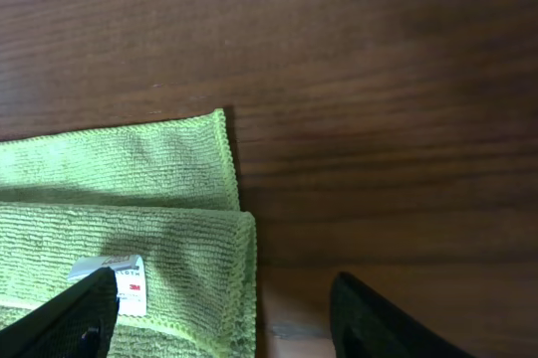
(1) Which direction and how far sideways to align the fingertips with the green cloth located at (22,205)?
Solution: left 0.088 metres
(2) How far in front of the tool tip does the green cloth located at (22,205) sit along the gripper's axis, ignoring sideways offset?
Solution: 0.051 metres
(3) Is the small white tag located at (127,265) left or right of the gripper, and by how much?
Solution: left 0.033 metres
(4) Depth of the small white tag located at (127,265) from the viewer?
Solution: 0.112 metres
